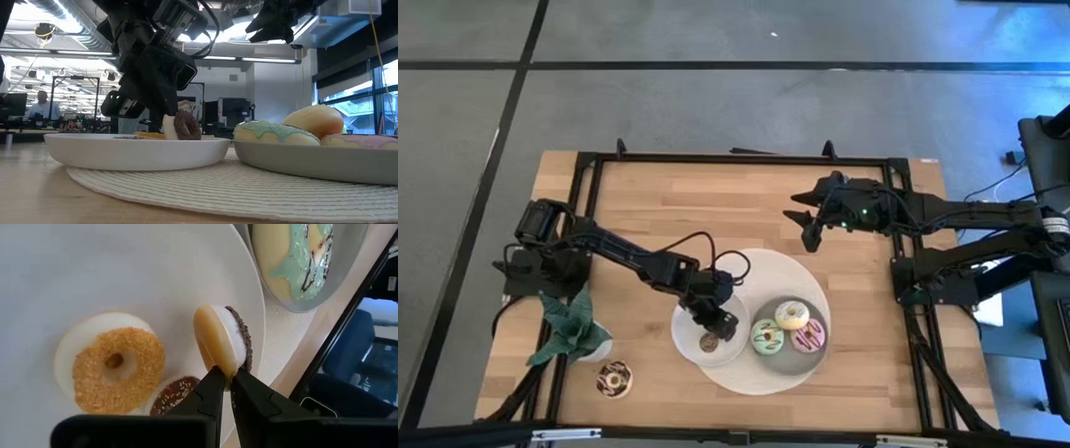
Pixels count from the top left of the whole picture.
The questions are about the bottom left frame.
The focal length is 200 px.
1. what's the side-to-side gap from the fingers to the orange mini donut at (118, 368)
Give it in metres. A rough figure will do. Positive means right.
-0.05
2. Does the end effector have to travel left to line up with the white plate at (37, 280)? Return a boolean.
True
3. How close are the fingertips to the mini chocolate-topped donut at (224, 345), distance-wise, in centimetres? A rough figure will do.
2
